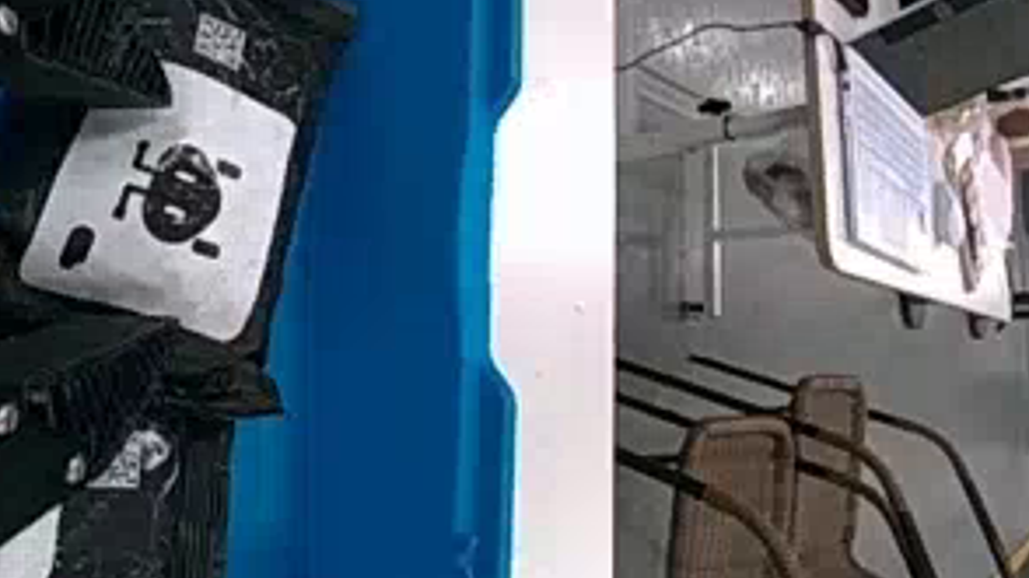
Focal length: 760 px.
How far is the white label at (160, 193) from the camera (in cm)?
21.1
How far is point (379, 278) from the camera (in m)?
0.236
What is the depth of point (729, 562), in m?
1.248
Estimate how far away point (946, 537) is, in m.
4.428
